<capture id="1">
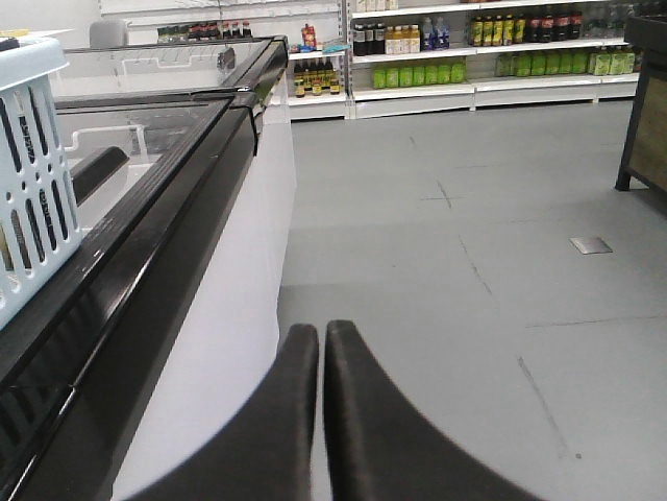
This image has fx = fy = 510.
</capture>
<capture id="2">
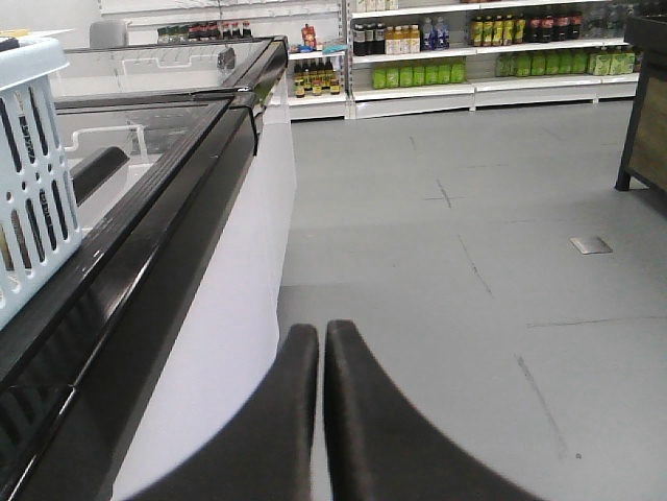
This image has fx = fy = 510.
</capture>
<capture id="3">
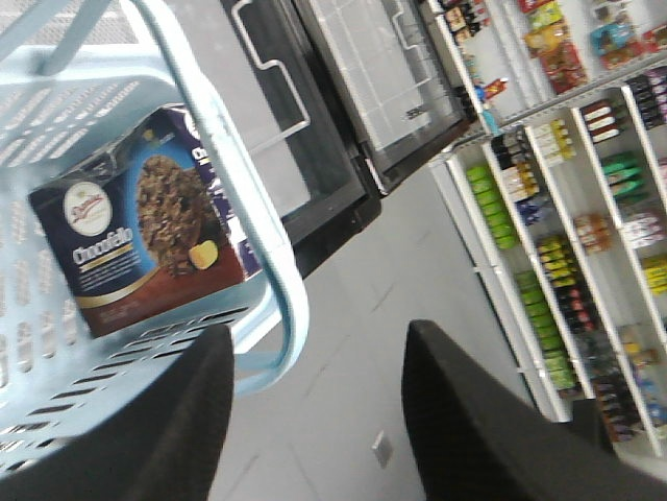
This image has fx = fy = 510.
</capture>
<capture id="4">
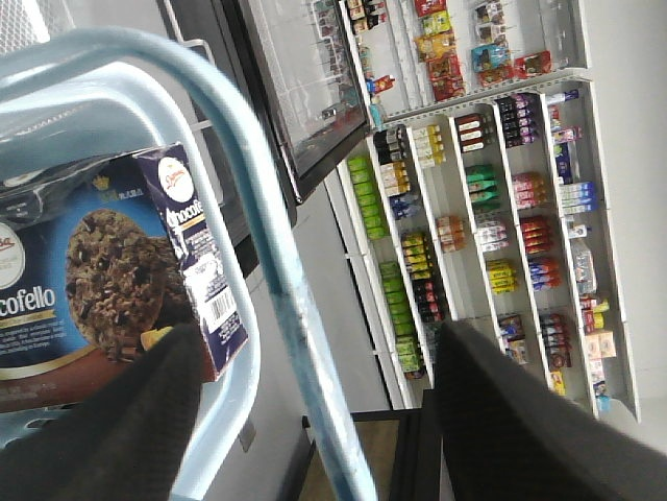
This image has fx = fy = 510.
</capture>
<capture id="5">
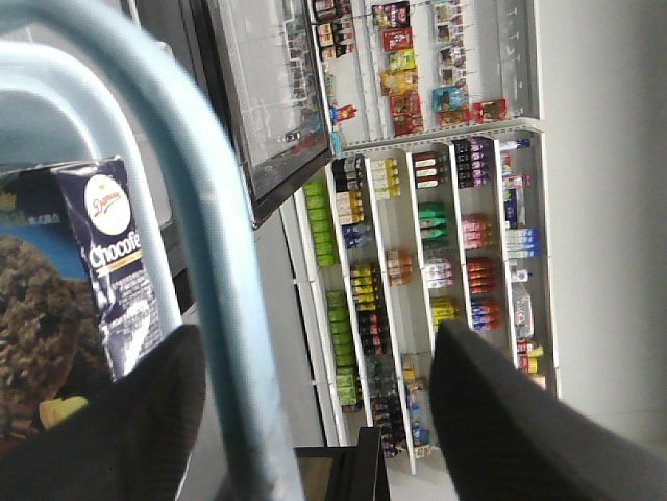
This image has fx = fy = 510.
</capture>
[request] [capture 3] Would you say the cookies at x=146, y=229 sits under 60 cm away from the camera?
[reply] yep
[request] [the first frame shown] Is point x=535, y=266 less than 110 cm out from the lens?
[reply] nope
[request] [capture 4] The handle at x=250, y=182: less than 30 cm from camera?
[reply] yep
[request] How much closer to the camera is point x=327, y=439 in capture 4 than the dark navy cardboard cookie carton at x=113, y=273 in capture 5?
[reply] 6.2 cm
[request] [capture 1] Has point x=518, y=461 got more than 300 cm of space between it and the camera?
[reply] nope
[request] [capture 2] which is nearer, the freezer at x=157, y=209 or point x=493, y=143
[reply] the freezer at x=157, y=209
